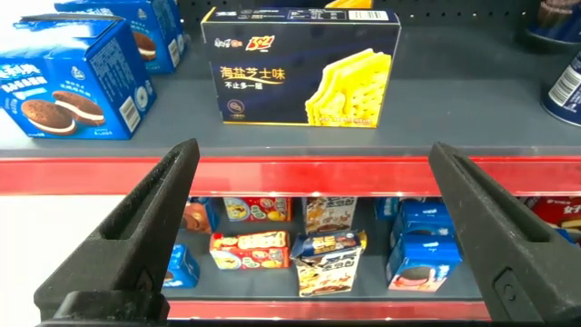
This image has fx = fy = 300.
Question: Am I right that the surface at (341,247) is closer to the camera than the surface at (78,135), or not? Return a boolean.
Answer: false

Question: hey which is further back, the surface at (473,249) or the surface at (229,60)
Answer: the surface at (229,60)

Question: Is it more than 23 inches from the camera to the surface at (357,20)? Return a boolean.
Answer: false

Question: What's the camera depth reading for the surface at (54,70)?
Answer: ~9.8 inches

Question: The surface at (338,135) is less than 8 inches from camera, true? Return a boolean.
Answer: false

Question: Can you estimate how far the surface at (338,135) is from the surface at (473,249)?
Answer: ~8.9 inches

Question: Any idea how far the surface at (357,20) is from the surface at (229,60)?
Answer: ~4.6 inches

